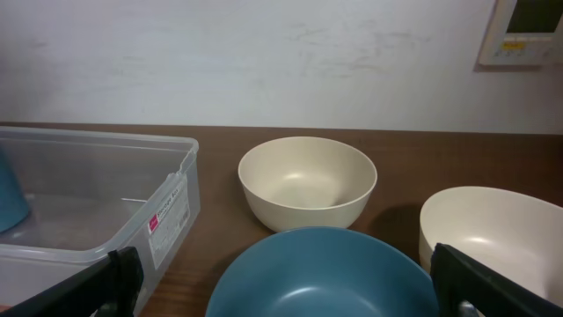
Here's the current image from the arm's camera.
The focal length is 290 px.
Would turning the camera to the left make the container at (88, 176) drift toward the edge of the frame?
no
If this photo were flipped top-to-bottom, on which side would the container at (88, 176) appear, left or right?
left
